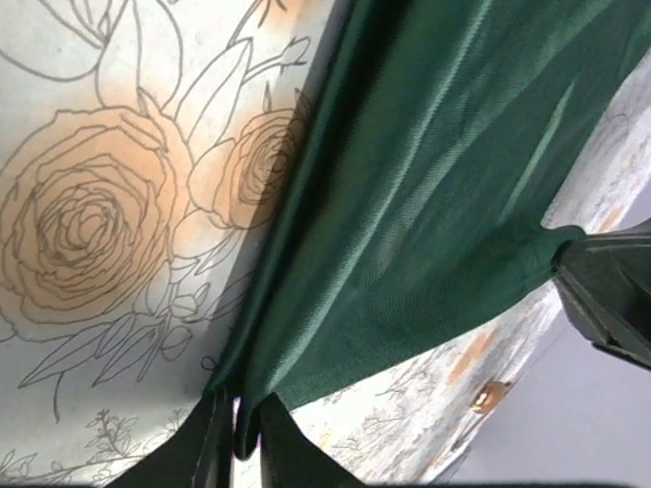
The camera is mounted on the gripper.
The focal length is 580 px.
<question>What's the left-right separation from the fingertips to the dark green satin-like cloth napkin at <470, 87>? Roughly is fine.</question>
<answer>Estimate: 6 cm to the right.</answer>
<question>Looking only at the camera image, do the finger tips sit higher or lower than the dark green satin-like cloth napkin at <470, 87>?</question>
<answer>In the camera image, the finger tips appear lower than the dark green satin-like cloth napkin at <470, 87>.</answer>
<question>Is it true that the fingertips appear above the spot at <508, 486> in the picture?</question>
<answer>Yes.</answer>
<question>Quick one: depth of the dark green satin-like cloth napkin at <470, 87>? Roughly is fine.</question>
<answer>Looks like 16 cm.</answer>
